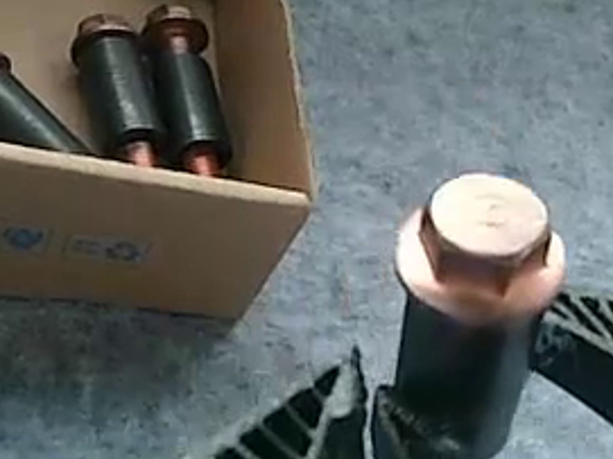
Find the distance between point column 514, row 243 and point column 98, row 37. I need it in inches. Return JSON. -> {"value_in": 8.1}
How far is point column 258, row 87 from where the picture was taken? I need it in inches. Return JSON. -> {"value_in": 11.5}
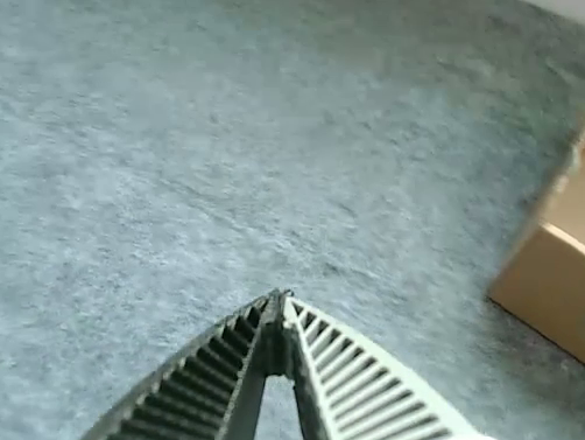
Find the distance between point column 13, row 379 and point column 208, row 109. I need it in inches. Return JSON. -> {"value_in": 5.9}
How far is point column 9, row 420 from where the picture was taken? I need it in inches. Return JSON. -> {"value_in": 6.9}
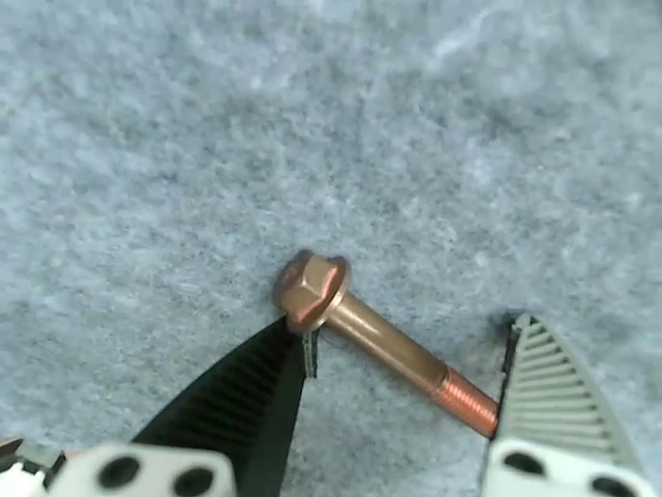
Find the distance between point column 566, row 114 and the bolt at column 367, row 331. I need it in inches. Return JSON. -> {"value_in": 2.6}
How far is the bolt at column 367, row 331 from where the picture was taken? I need it in inches. Return JSON. -> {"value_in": 4.6}
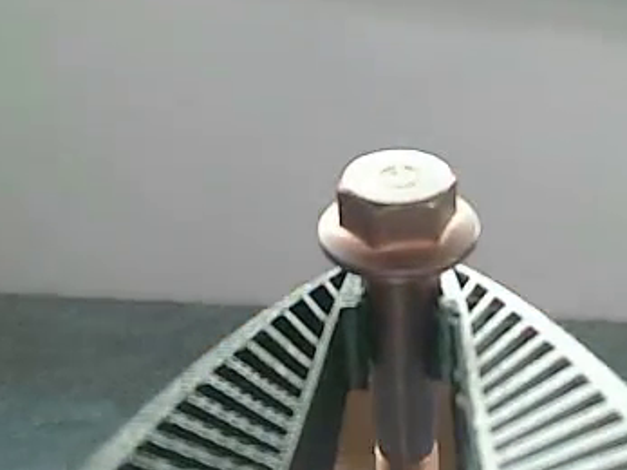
Find the distance between the copper bolt at column 400, row 328 and point column 523, row 197. I need it in inches. Return JSON. -> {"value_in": 17.4}
How far is the copper bolt at column 400, row 328 from where the picture was taken? I need it in inches. Return JSON. -> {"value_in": 5.0}
